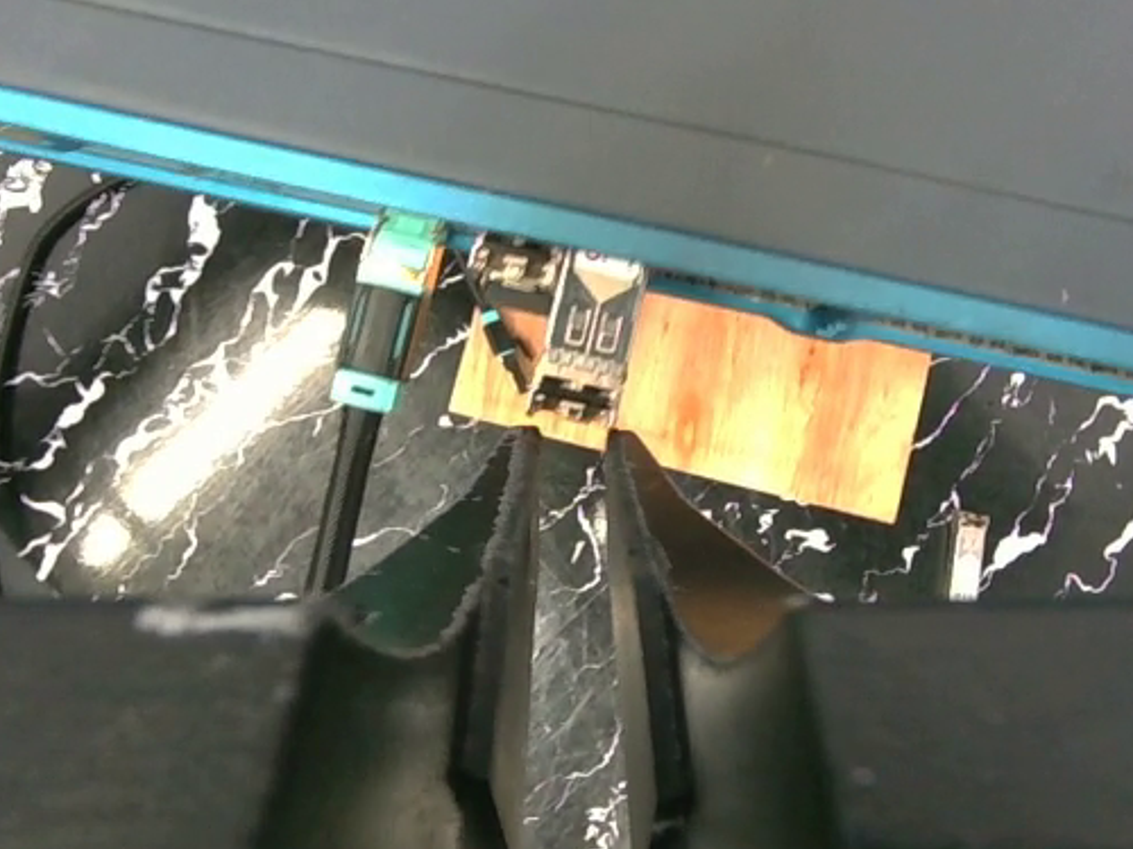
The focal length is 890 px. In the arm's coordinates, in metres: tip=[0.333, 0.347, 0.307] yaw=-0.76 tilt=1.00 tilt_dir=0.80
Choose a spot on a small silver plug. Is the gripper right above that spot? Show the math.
Small silver plug: pixel (592, 329)
Spot straight below the gripper: (570, 448)
Gap right in the picture: about 0.003 m
Gap up in the picture: about 0.018 m
Picture right, in the arm's axes = (cos(yaw), sin(yaw)) = (cos(-0.76), sin(-0.76)) = (0.725, -0.689)
Picture up, in the arm's axes = (-sin(yaw), cos(yaw)) = (0.689, 0.725)
Move = gap right * picture right + gap up * picture up = 0.003 * (0.725, -0.689) + 0.018 * (0.689, 0.725) = (0.015, 0.011) m
Target = tip + move = (0.333, 0.347) + (0.015, 0.011) = (0.348, 0.358) m
Length of the move = sqrt(0.015^2 + 0.011^2) = 0.019 m
Lined up (within 0.02 m)? 0.019 < 0.02, so yes
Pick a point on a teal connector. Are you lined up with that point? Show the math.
Teal connector: pixel (381, 333)
Spot straight below the gripper: (570, 448)
Gap right in the picture: about -0.032 m
Gap up in the picture: about 0.019 m
Picture right, in the arm's axes = (cos(yaw), sin(yaw)) = (cos(-0.76), sin(-0.76)) = (0.725, -0.689)
Picture up, in the arm's axes = (-sin(yaw), cos(yaw)) = (0.689, 0.725)
Move = gap right * picture right + gap up * picture up = -0.032 * (0.725, -0.689) + 0.019 * (0.689, 0.725) = (-0.010, 0.036) m
Target = tip + move = (0.333, 0.347) + (-0.010, 0.036) = (0.323, 0.383) m
Length of the move = sqrt((-0.010)^2 + 0.036^2) = 0.037 m
Lined up (within 0.02 m)? 0.037 >= 0.02, so no
